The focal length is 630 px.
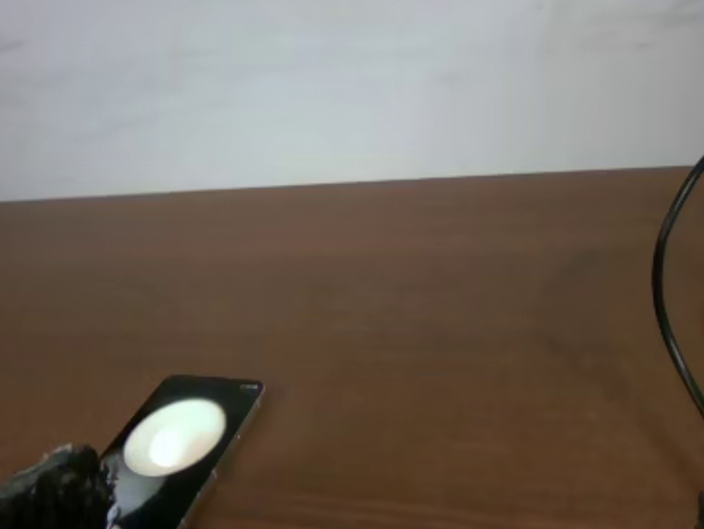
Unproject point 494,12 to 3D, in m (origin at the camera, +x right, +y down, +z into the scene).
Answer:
(0.126, -0.221, 0.541)

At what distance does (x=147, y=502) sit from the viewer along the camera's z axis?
0.33 meters

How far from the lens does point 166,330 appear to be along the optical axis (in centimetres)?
47.8

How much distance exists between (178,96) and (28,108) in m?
0.18

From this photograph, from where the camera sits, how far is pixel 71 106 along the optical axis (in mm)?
692

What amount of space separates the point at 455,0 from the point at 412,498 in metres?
0.42

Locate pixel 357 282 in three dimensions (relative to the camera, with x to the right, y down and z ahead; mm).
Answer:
(6, 13, 487)

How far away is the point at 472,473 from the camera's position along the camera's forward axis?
31.0 cm

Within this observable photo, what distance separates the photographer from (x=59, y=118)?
0.70m

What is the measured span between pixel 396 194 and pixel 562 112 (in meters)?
0.17

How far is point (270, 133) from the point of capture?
652 mm

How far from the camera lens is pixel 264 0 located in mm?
585

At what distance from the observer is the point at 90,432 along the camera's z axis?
0.39 m

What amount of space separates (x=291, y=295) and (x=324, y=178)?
0.691ft

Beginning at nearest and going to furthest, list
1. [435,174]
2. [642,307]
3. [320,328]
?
1. [642,307]
2. [320,328]
3. [435,174]

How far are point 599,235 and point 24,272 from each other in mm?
510

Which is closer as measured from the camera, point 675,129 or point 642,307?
point 642,307

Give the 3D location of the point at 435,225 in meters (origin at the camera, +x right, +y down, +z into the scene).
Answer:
(0.074, -0.034, 0.545)

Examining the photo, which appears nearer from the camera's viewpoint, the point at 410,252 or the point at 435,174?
the point at 410,252

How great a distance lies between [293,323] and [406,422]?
135 millimetres

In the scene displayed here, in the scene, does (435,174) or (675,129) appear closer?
(675,129)

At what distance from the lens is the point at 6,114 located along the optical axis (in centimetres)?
71.5

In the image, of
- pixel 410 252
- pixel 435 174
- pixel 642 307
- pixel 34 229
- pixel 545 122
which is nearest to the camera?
pixel 642 307
